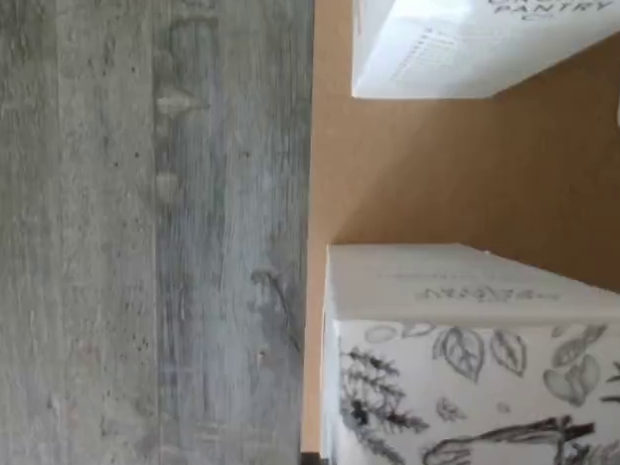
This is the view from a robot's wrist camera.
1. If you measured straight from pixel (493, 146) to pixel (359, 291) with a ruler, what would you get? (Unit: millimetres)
Approximately 174 millimetres.
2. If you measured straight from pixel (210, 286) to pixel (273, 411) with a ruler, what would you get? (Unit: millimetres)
Approximately 88 millimetres.
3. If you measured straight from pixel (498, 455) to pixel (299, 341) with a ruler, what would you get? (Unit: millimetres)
Approximately 266 millimetres.
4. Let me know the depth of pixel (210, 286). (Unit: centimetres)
Close to 36.5 centimetres.
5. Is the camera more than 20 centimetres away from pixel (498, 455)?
No.
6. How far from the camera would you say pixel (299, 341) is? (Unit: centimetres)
It's 37.0 centimetres away.
